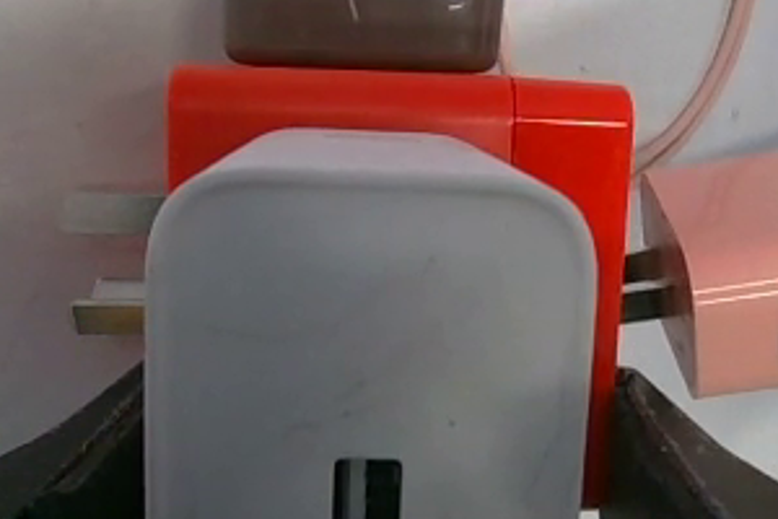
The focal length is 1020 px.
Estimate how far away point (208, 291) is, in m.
0.081
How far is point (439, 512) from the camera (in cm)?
8.5
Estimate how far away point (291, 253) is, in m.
0.082
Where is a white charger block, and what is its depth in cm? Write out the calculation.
Pixel: (372, 297)
Edges: (149, 496), (577, 496)
Apparent size = 577 − 149 = 428 px
Real size ≈ 3.6 cm
Distance from the camera = focal length × real size / apparent size = 1020 × 3.6 / 428 = 8.6 cm
